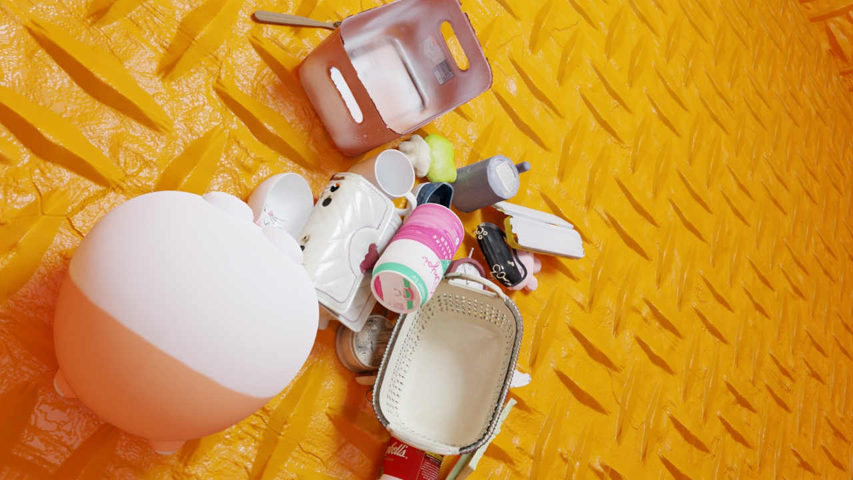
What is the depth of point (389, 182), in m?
0.923
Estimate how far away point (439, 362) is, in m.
0.831
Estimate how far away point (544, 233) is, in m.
1.142
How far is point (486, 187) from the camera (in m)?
1.055
